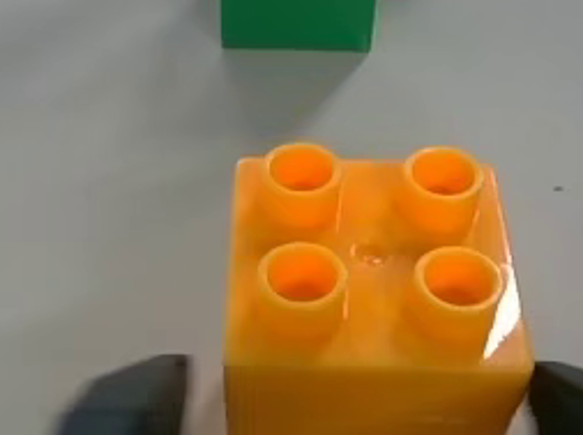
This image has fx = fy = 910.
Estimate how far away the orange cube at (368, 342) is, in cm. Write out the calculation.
Real span ≈ 3.2 cm
Endpoints: (227, 340), (531, 346)
Apparent span = sqrt((531 - 227)^2 + (346 - 340)^2) = 304 px
Depth = focal length * real span / apparent span = 910 * 3.2 / 304 = 9.6 cm
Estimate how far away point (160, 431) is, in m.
0.083
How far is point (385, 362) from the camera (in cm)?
9.2
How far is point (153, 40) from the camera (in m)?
0.201
